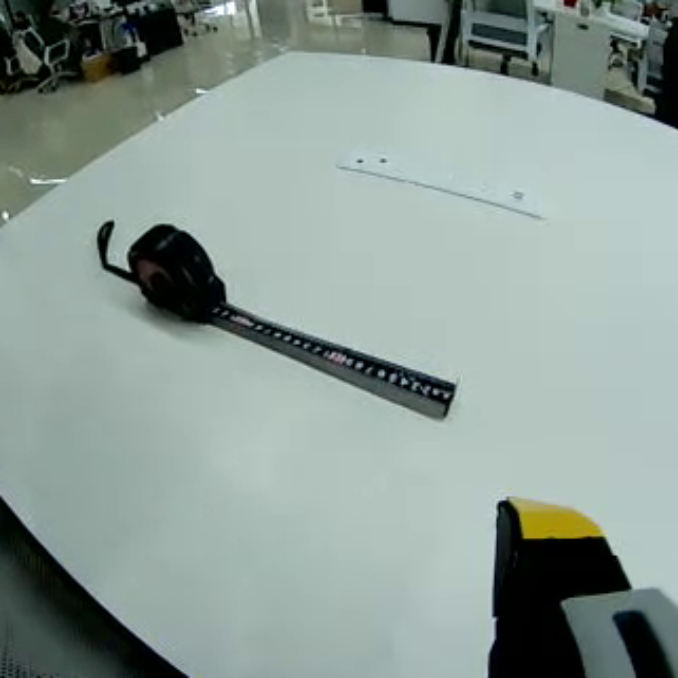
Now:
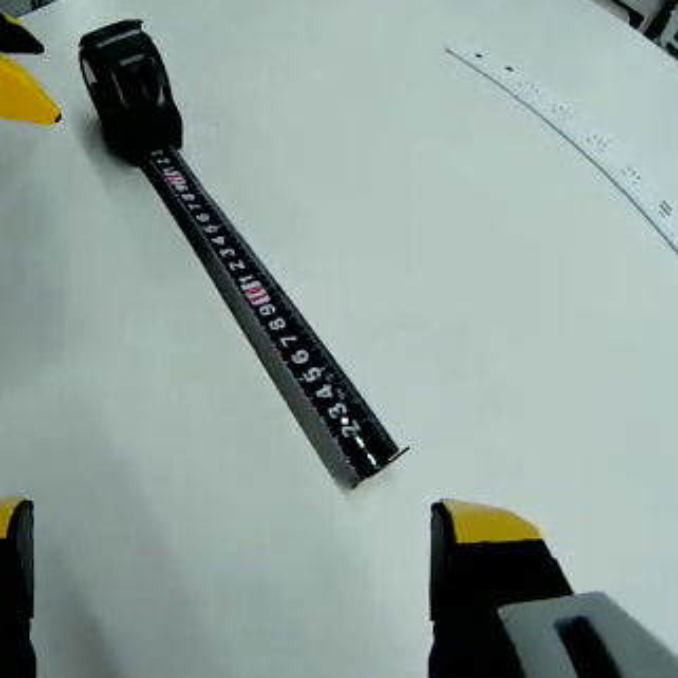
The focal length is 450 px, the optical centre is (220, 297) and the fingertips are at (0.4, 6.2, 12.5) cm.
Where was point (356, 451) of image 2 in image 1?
[438, 397]
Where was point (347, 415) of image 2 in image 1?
[421, 385]
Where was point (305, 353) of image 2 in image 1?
[382, 371]
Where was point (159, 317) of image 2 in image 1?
[272, 403]
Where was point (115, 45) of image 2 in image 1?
[170, 246]
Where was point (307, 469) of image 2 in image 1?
[416, 423]
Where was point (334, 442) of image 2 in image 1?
[424, 398]
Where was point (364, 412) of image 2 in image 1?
[427, 379]
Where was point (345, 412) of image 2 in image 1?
[419, 385]
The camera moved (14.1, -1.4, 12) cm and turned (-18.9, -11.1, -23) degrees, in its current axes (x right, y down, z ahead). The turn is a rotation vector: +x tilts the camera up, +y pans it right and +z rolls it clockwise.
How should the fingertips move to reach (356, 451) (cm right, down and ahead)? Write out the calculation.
Same point in image 1: (438, 397)
Lens distortion: too large to triangulate
Depth by eye ≈ 16.9 cm
Right of the camera ≈ 5.5 cm
Down from the camera ≈ 6.3 cm
Offset = (right, down, depth) − fingertips = (5.5, 6.3, 16.9) − (0.4, 6.2, 12.5) = (5.1, 0.1, 4.4) cm
Would closing now pinch that exact spot? no
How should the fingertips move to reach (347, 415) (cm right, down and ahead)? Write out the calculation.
Same point in image 1: (421, 385)
Lens distortion: too large to triangulate
Depth by eye ≈ 17.9 cm
Right of the camera ≈ 5.3 cm
Down from the camera ≈ 4.9 cm
Offset = (right, down, depth) − fingertips = (5.3, 4.9, 17.9) − (0.4, 6.2, 12.5) = (4.9, -1.3, 5.4) cm
Would closing now pinch that exact spot? no
